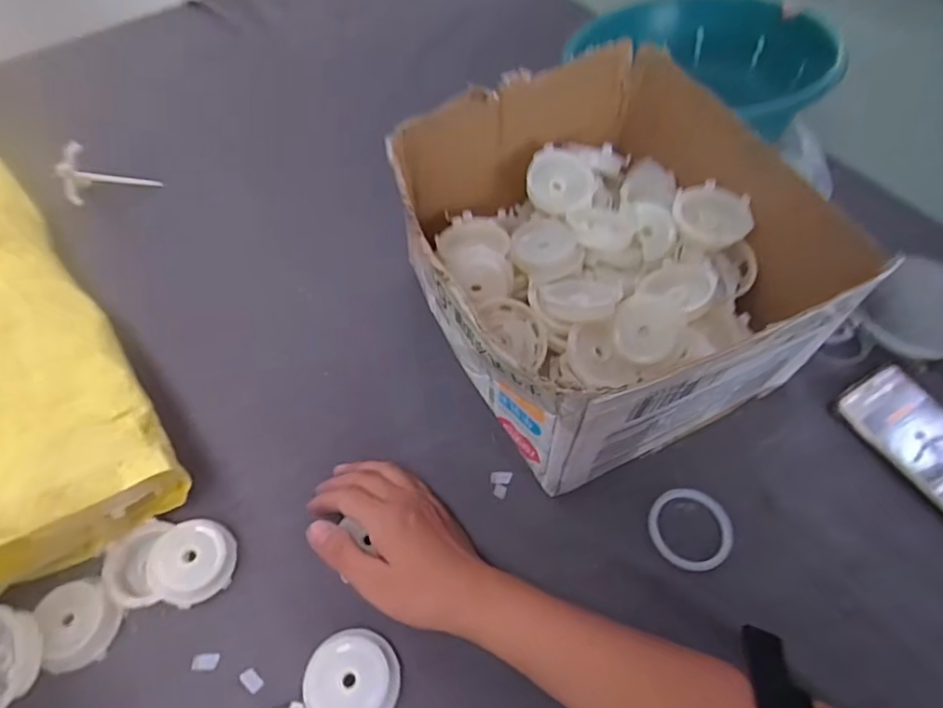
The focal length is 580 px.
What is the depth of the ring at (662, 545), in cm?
42.1
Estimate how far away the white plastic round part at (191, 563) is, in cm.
38.8
